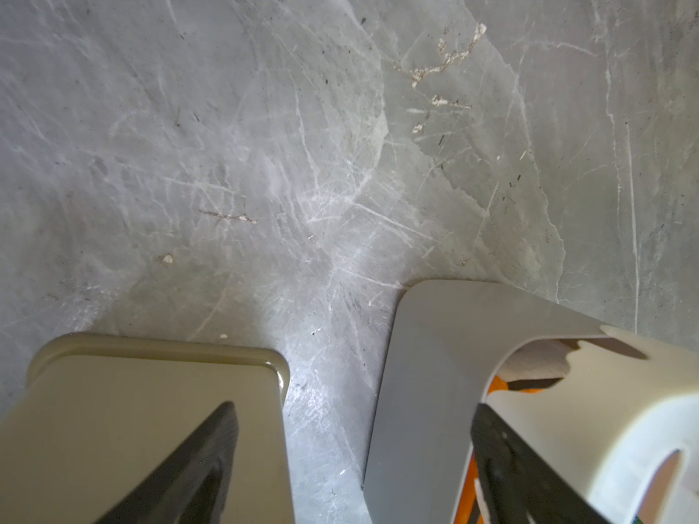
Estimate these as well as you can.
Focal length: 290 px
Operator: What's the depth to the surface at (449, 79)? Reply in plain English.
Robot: The surface at (449, 79) has a depth from the camera of 18.0 cm.
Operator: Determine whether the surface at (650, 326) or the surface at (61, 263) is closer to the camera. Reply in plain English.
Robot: Measured from the camera, the closer of the surface at (650, 326) and the surface at (61, 263) is the surface at (61, 263).
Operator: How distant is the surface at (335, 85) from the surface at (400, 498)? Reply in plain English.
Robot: The estimated distance from the surface at (335, 85) to the surface at (400, 498) is 23.6 cm.
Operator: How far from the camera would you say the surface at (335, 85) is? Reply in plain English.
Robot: Along the camera's viewing axis, the surface at (335, 85) is 15.9 cm out.
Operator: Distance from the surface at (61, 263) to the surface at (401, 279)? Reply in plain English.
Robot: A string stretched from the surface at (401, 279) to the surface at (61, 263) would measure 18.3 cm.
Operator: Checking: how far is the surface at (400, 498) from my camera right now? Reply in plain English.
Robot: Measured from the camera, the surface at (400, 498) is 18.9 cm away.
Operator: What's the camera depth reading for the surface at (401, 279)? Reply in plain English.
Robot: The distance from the camera to the surface at (401, 279) is 20.3 cm.
